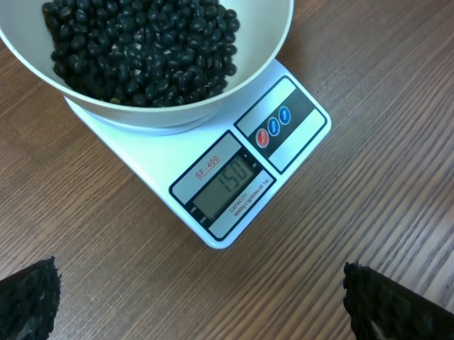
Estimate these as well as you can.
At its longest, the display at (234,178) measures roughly 2.0 inches.
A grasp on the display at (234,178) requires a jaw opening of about 0.8 inches.
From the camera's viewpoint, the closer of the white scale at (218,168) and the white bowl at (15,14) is the white bowl.
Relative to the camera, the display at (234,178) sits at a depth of 9.3 inches.
